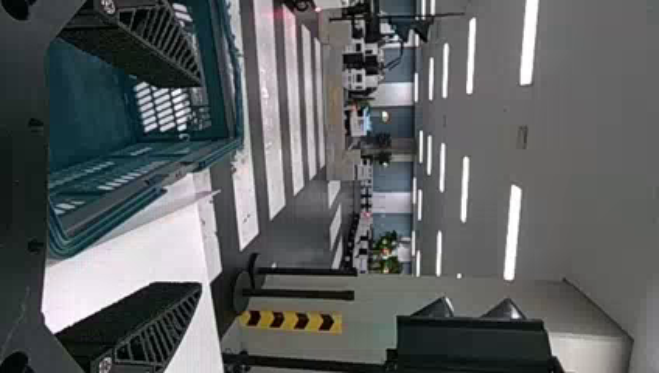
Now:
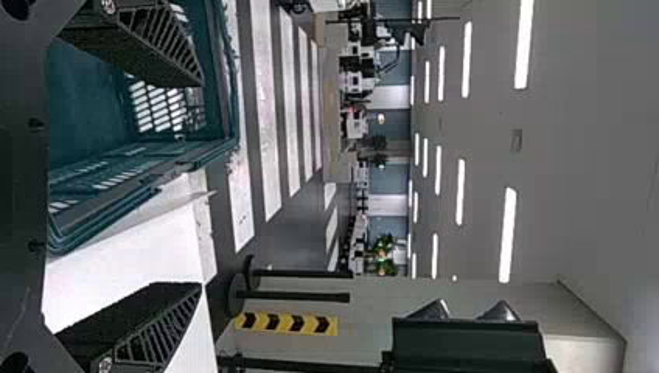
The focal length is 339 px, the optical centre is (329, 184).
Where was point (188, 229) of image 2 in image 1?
[193, 229]
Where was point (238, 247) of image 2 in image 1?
[243, 246]
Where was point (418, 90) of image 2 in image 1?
[422, 87]
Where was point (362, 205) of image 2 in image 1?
[366, 203]
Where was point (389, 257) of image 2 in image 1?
[393, 254]
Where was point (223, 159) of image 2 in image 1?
[227, 158]
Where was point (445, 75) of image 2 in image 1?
[449, 72]
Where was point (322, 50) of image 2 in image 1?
[326, 48]
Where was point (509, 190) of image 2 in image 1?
[514, 187]
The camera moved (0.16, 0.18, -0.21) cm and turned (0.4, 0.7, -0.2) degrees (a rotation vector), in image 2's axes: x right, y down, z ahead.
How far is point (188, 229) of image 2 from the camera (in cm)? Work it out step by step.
In image 1: (193, 229)
Lens distortion: small
With the camera's turn undone = (193, 229) rotated by (-0.4, -0.7, 0.2) degrees = (188, 231)
Parallax in y = 231 − 229 = 2 px, too small to triangulate
Depth by eye ≈ 61.8 cm
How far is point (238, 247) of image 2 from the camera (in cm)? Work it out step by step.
In image 1: (243, 246)
Lens distortion: small
With the camera's turn undone = (243, 246) rotated by (-0.4, -0.7, 0.2) degrees = (238, 248)
Parallax in y = 248 − 247 = 1 px, too small to triangulate
Depth by eye ≈ 268.1 cm
